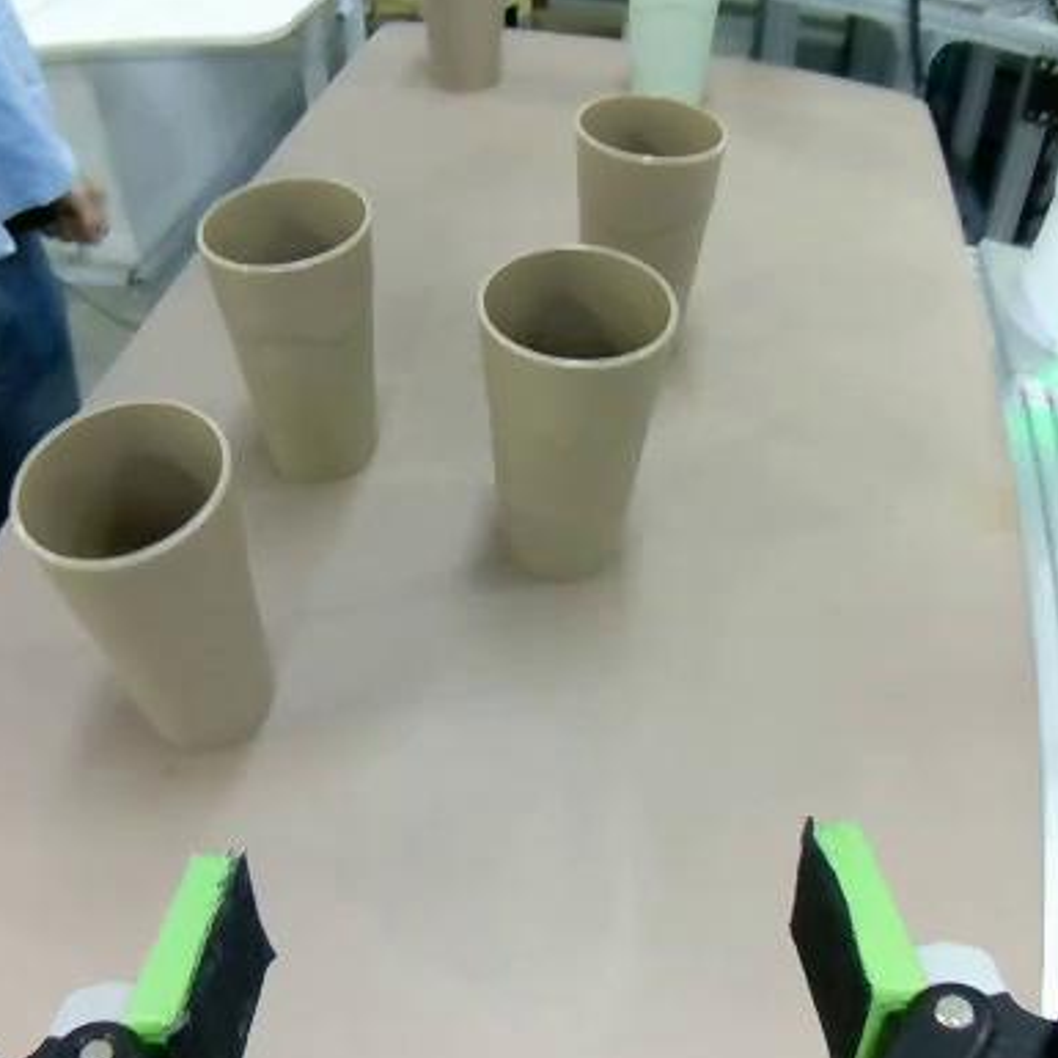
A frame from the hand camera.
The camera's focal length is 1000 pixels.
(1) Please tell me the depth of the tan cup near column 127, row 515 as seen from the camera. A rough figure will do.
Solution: Seen from the camera, the tan cup near column 127, row 515 lies at a depth of 17 in.
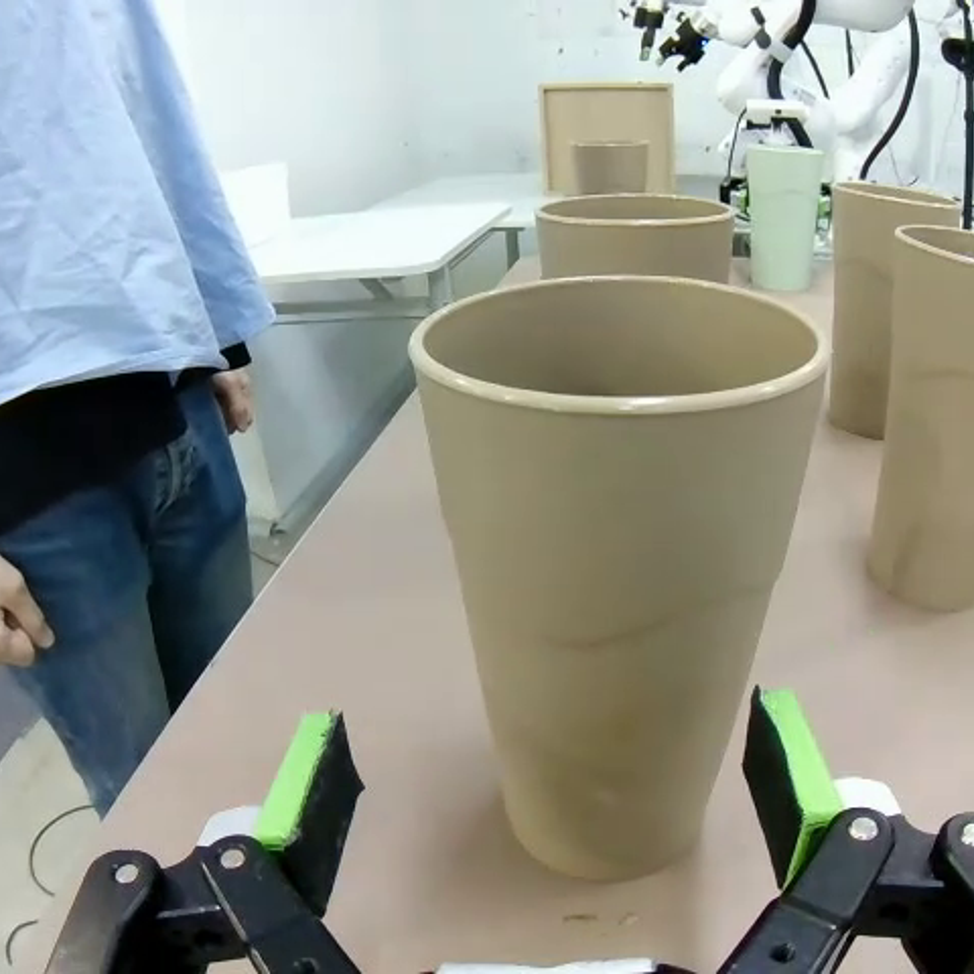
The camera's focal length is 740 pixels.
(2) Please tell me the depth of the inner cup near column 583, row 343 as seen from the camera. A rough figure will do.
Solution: Seen from the camera, the inner cup near column 583, row 343 lies at a depth of 8 in.
